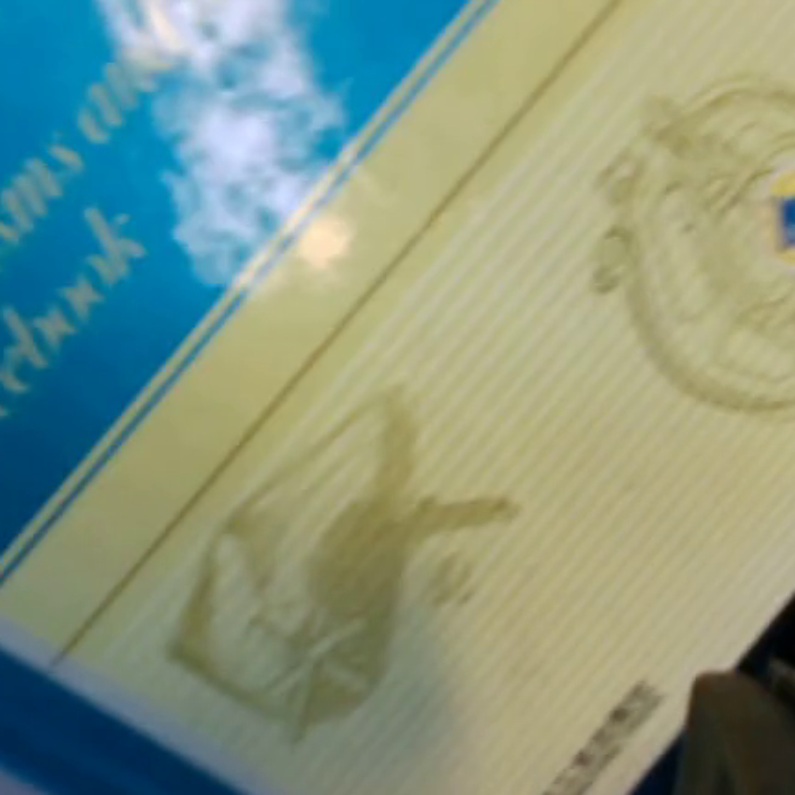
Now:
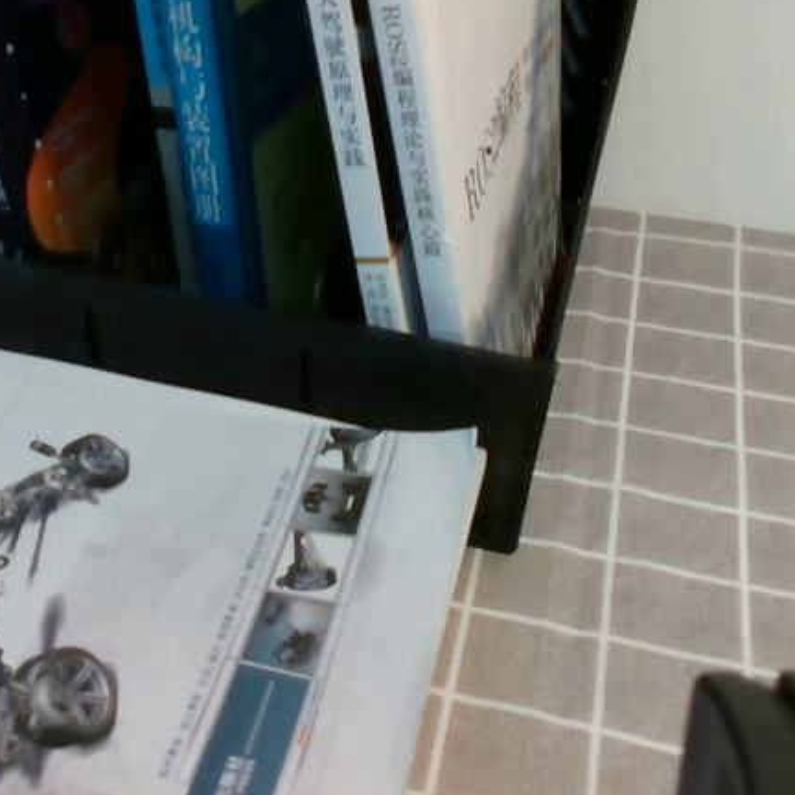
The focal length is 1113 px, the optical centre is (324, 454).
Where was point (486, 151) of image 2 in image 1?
out of view
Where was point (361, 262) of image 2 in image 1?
out of view
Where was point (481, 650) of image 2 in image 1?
out of view
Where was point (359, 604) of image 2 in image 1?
out of view
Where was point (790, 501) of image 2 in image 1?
out of view
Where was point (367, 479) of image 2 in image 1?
out of view
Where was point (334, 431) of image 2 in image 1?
out of view
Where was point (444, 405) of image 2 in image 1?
out of view
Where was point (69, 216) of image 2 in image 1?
out of view
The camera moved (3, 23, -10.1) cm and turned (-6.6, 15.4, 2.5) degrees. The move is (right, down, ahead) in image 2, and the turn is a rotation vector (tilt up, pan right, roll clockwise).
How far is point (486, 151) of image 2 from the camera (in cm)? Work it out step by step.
In image 1: out of view, so can't triangulate
Estimated depth ≈ 39.1 cm
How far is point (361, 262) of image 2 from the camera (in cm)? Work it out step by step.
In image 1: out of view, so can't triangulate
Estimated depth ≈ 36.7 cm
